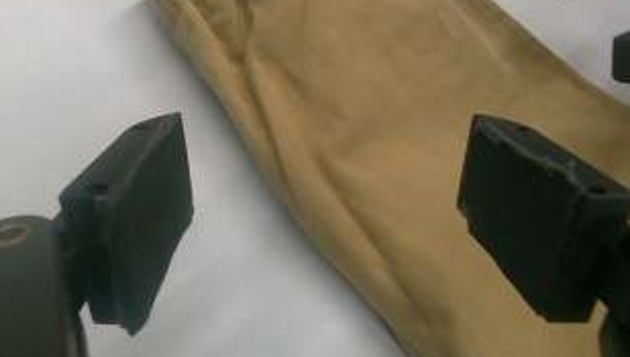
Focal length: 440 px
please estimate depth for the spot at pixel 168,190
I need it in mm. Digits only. 98
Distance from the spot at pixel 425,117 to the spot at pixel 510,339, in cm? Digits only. 8.7
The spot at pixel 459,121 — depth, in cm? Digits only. 19.0
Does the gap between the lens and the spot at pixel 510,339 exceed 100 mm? Yep.
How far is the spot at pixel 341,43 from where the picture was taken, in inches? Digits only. 6.7
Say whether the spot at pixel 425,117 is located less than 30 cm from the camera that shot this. Yep.
